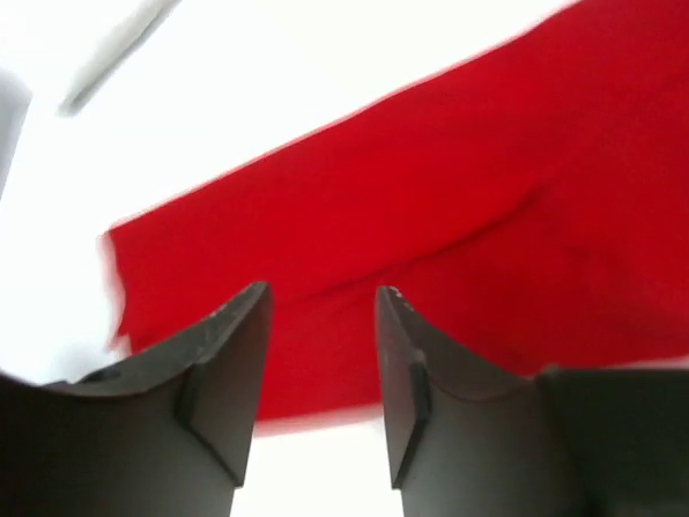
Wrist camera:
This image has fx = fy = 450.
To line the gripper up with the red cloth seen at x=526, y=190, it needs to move 12.2 cm right.
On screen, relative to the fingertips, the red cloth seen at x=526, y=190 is higher.
